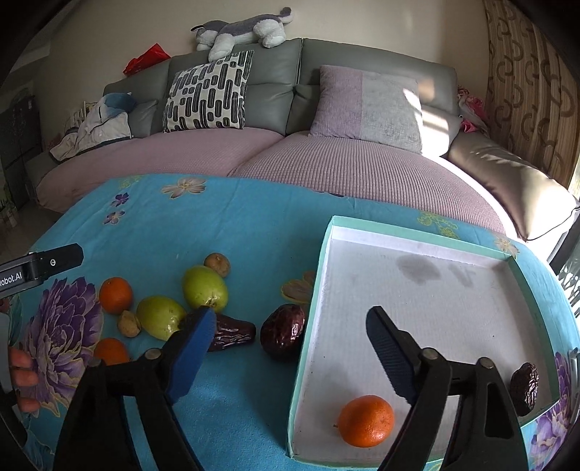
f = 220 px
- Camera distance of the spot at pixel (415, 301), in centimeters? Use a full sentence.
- The z-distance from the camera to the spot at pixel (415, 301) is 19.1 centimeters.
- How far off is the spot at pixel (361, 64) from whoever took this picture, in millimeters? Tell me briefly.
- The spot at pixel (361, 64) sits 670 millimeters from the camera.
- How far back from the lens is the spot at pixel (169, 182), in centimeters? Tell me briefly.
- The depth of the spot at pixel (169, 182) is 37.1 centimeters.
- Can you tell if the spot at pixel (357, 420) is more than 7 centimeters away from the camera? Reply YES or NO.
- YES
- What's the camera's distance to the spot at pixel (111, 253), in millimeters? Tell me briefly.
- The depth of the spot at pixel (111, 253) is 226 millimeters.
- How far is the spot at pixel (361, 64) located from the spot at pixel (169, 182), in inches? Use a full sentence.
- In the real scene, the spot at pixel (361, 64) and the spot at pixel (169, 182) are separated by 35.7 inches, point to point.
